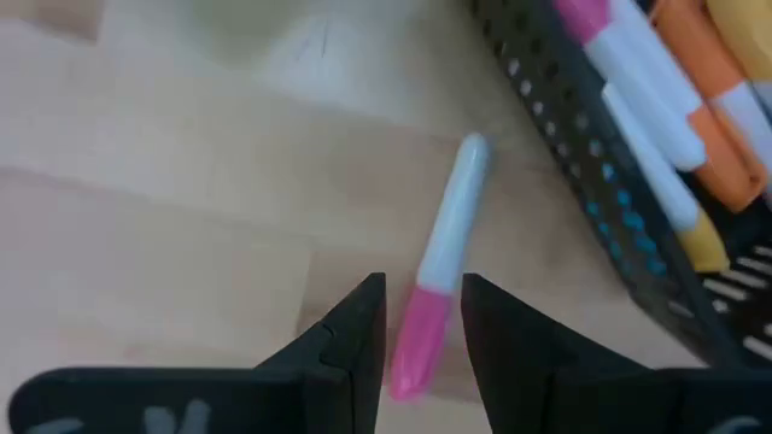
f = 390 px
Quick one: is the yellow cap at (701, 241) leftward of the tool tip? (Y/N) N
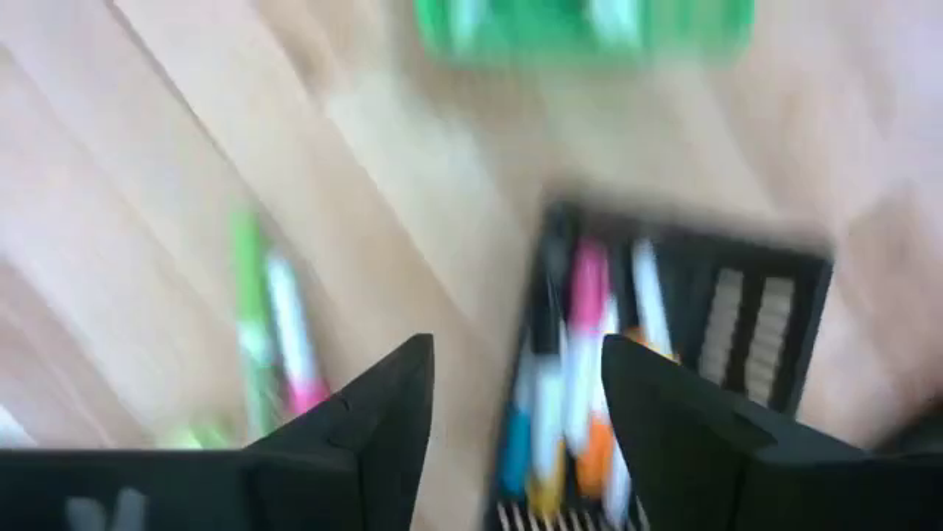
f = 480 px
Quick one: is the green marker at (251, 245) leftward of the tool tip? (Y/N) Y
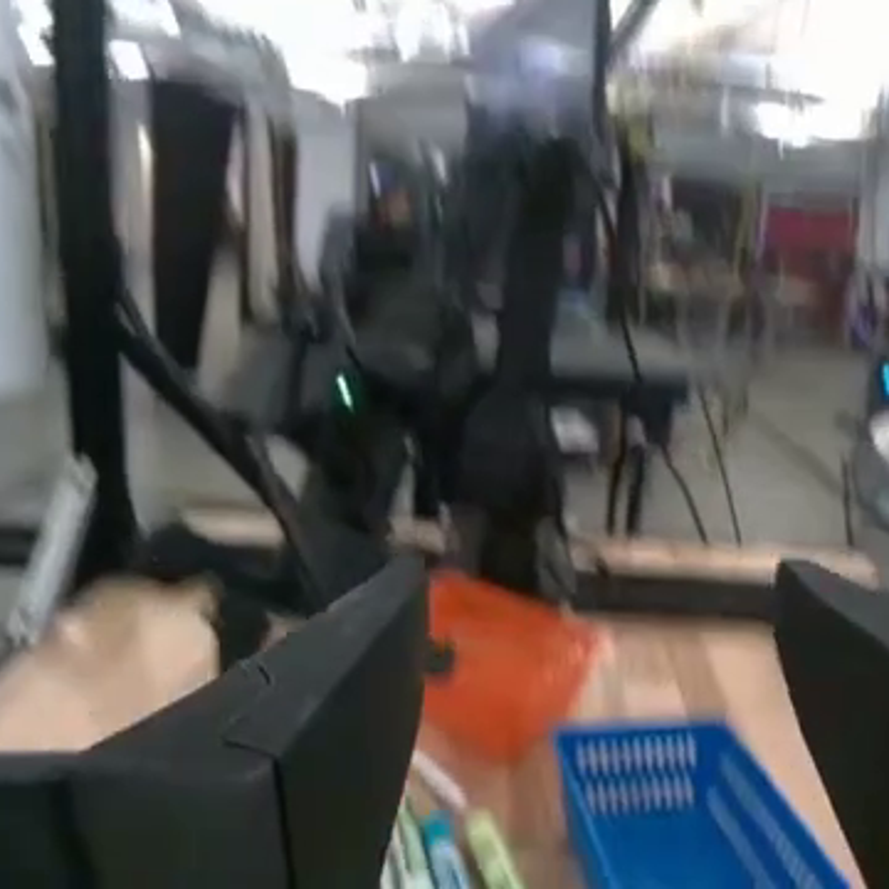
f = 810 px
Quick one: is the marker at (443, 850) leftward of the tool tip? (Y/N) Y
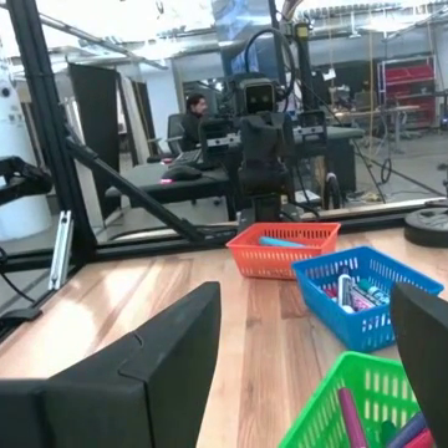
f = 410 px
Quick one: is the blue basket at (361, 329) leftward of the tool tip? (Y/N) N
